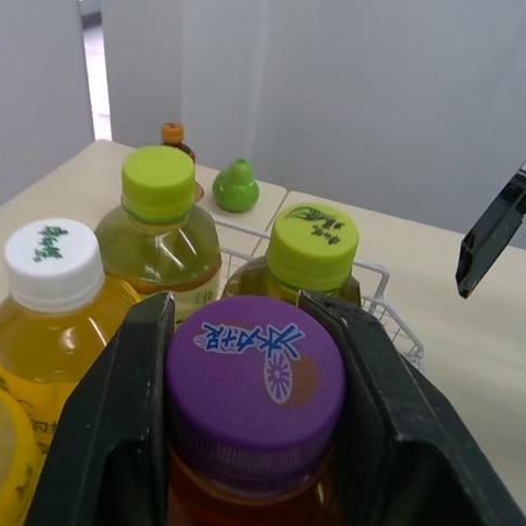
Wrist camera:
**Question:** How wide must the gripper open to fit around the purple-capped bottle seen at (x=255, y=369)? Give it in m. Use a full sentence.
**Answer:** The width across the purple-capped bottle seen at (x=255, y=369) works out to 0.027 m.

**Question:** What's farther from the viewpoint: the purple-capped bottle seen at (x=255, y=369) or the green-capped bottle seen at (x=313, y=240)? Use a full sentence.
**Answer:** Between the green-capped bottle seen at (x=313, y=240) and the purple-capped bottle seen at (x=255, y=369), the one that lies farther from the camera is the green-capped bottle.

